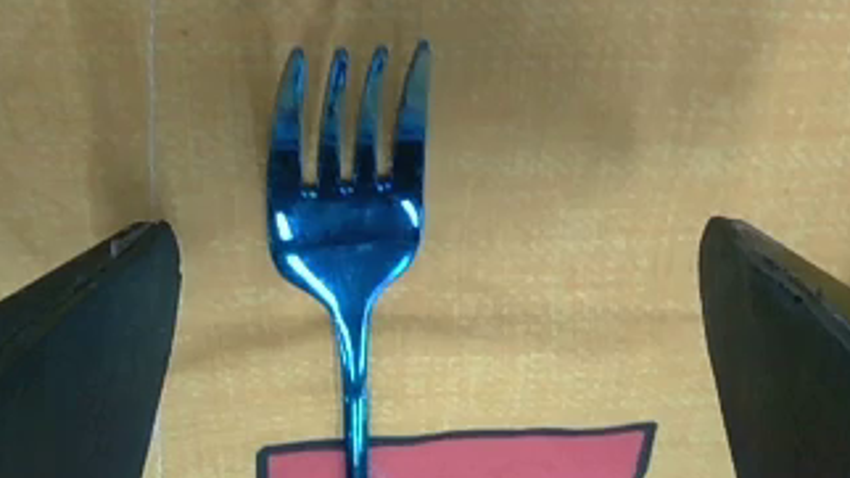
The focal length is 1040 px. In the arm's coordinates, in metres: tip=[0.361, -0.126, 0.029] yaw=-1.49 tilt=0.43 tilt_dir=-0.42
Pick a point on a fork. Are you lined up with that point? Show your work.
Fork: at (341, 231)
Spot straight below the gripper: (419, 205)
Error right in the picture ~ -0.012 m
Error up in the picture ~ -0.003 m
Picture right, in the arm's axes = (cos(yaw), sin(yaw)) = (cos(-1.49), sin(-1.49)) = (0.081, -0.997)
Picture up, in the arm's axes = (-sin(yaw), cos(yaw)) = (0.997, 0.081)
Move = error right * picture right + error up * picture up = -0.012 * (0.081, -0.997) + (-0.003) * (0.997, 0.081) = (-0.004, 0.012) m
New position = tip + move = (0.361, -0.126) + (-0.004, 0.012) = (0.357, -0.114) m
Length of the move = sqrt((-0.004)**2 + 0.012**2) = 0.013 m
Lined up (within 0.02 m)? 0.013 < 0.02, so yes
